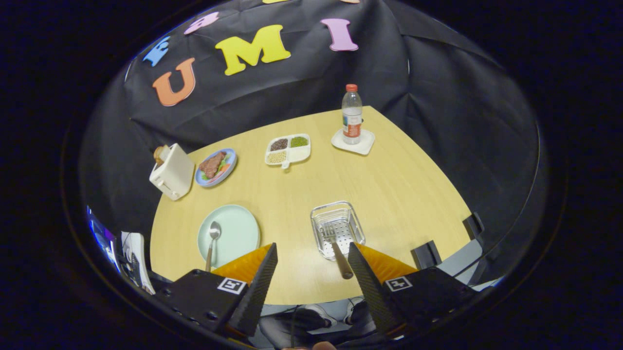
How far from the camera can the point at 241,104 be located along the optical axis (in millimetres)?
693

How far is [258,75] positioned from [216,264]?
917mm

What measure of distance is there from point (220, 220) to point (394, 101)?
1.095 meters

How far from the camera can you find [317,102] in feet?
2.602

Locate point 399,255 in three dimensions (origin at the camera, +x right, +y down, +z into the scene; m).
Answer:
(0.175, 0.185, 0.256)

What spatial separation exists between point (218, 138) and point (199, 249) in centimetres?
77.4

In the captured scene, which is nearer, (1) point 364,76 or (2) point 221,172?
(2) point 221,172

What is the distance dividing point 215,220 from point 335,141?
485 mm

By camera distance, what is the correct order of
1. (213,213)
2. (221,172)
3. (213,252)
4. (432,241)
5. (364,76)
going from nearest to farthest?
(432,241) < (213,252) < (213,213) < (221,172) < (364,76)

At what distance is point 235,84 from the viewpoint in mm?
588

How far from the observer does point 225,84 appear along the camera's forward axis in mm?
565

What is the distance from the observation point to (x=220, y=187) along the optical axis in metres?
0.478

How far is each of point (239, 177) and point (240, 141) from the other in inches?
10.87

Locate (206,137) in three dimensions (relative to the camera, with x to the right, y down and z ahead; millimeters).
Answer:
(-680, -299, 765)

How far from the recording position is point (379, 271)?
0.264 ft

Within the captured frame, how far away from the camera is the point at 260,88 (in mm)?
650

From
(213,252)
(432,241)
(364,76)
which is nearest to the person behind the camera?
(432,241)

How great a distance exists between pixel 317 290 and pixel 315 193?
10.92 inches

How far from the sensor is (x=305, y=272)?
0.272m

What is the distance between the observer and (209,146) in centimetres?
70.3

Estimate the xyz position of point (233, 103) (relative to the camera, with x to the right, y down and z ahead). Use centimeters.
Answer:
(-45.1, -47.6, 66.9)

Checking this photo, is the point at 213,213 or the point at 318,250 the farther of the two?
the point at 213,213
